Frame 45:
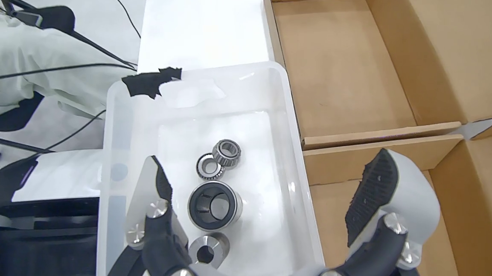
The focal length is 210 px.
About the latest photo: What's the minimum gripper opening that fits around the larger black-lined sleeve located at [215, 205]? Around 50 mm.
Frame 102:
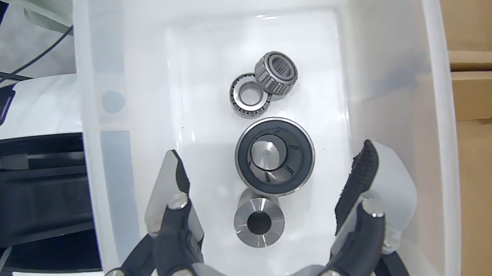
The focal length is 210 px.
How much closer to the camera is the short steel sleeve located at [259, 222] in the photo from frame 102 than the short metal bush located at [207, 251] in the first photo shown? 62 mm.
